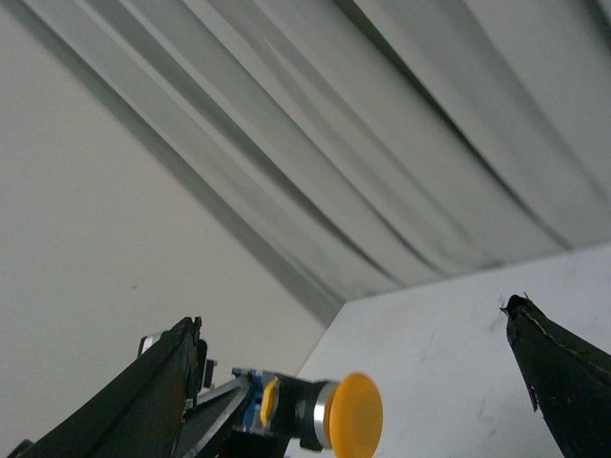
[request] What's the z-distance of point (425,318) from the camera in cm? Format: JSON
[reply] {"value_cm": 69.7}
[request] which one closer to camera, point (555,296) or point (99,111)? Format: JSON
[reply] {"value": "point (555,296)"}
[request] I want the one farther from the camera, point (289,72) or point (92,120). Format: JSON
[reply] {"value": "point (92,120)"}
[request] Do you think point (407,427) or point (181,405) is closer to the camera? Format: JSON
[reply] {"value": "point (181,405)"}
